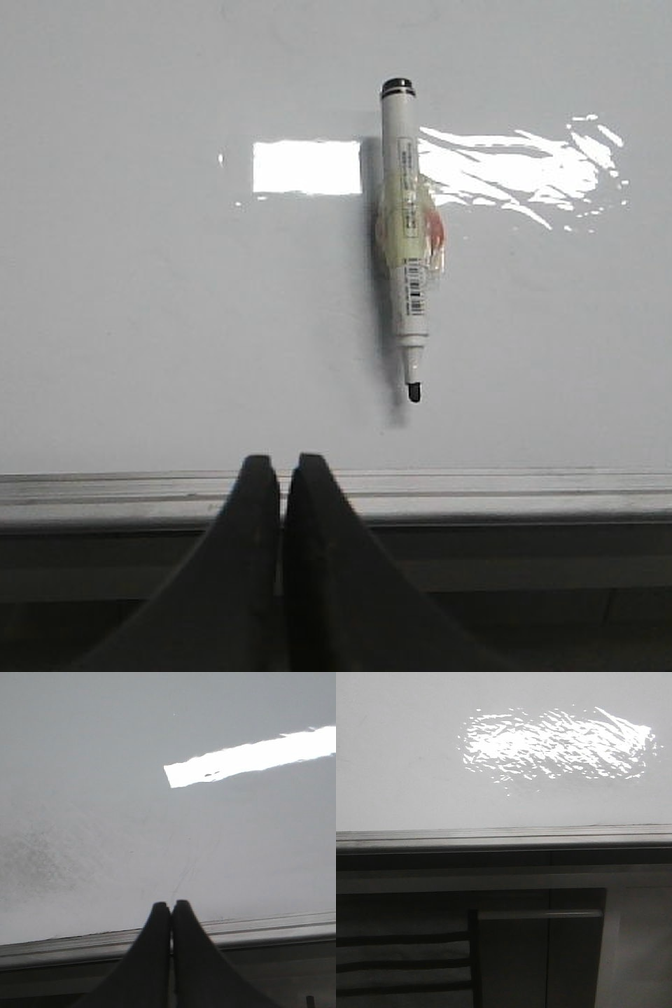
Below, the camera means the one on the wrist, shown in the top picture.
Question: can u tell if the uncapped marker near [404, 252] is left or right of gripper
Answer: right

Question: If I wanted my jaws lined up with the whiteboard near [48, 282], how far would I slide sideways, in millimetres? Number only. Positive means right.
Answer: -95

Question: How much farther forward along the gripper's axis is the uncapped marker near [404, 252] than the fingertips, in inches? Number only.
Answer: 7.0

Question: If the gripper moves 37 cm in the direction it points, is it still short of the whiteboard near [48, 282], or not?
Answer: No

